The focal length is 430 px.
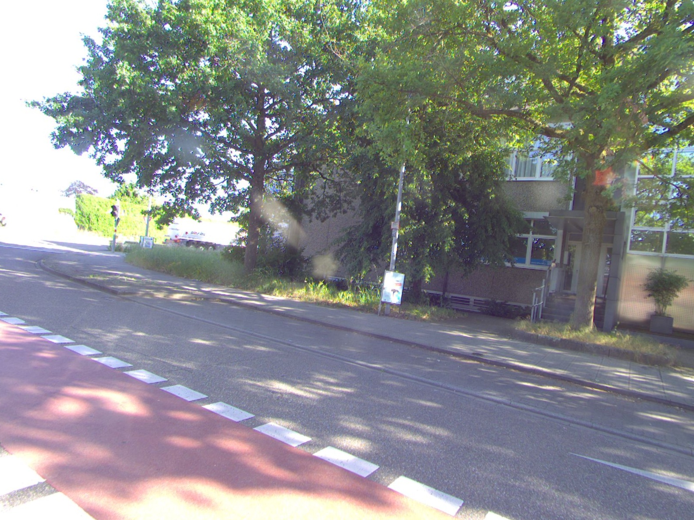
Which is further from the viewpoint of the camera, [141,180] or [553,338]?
[141,180]

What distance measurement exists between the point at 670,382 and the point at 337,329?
6.53m

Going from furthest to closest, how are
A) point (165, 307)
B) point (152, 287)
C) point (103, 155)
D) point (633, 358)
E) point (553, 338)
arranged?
point (103, 155)
point (152, 287)
point (165, 307)
point (553, 338)
point (633, 358)

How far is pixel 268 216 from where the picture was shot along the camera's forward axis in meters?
23.0

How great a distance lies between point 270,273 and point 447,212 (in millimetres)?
7717

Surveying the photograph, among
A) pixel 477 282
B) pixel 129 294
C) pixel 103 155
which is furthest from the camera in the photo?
pixel 477 282

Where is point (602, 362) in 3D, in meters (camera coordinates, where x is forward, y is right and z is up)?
(8.50, 5.30, -2.05)

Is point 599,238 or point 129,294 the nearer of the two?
point 599,238

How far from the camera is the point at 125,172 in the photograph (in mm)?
18124

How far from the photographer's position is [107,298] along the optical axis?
36.3 feet

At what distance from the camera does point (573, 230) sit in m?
17.3

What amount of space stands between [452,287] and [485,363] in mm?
12729

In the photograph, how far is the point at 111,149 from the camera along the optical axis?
15.1 meters

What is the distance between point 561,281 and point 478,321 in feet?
21.8

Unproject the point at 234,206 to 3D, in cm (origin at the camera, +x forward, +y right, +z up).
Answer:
(2132, -543, 249)

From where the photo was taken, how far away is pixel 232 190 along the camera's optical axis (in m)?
20.3

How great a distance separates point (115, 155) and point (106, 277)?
186 inches

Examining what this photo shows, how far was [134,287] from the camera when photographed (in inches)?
489

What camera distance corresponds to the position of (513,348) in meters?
9.10

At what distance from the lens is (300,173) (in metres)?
22.9

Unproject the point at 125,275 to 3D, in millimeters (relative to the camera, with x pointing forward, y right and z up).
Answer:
(15600, -7769, -536)

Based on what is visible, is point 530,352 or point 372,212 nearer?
point 530,352

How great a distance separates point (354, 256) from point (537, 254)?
449 inches
